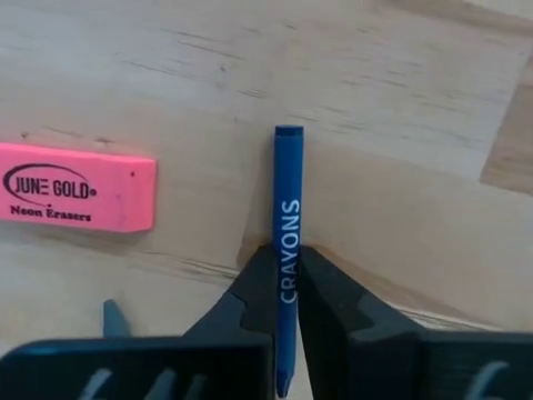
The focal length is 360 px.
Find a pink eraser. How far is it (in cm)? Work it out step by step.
Pixel: (42, 185)
Edge pixels: (55, 224), (62, 150)
Size in the image = √((62 − 55)² + (224 − 150)²) = 74 px
Physical size ≈ 2.1 cm
Distance = focal length × physical size / size in the image = 360 × 2.1 / 74 = 10.2 cm
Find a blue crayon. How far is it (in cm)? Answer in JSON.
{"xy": [289, 133], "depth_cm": 9.3}
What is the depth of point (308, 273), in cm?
8.6
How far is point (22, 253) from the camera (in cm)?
10.4
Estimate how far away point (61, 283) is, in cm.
10.7
